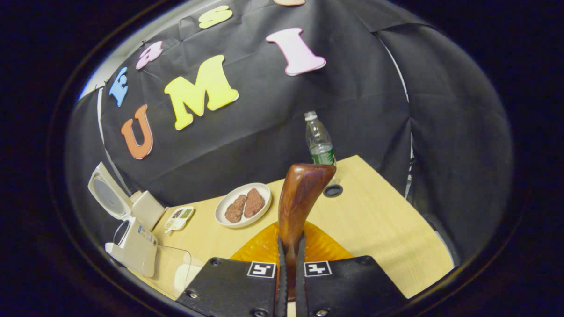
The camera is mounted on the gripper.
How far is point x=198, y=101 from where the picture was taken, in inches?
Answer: 21.9 inches
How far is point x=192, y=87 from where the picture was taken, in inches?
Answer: 20.9 inches
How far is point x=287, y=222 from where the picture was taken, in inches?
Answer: 3.6 inches
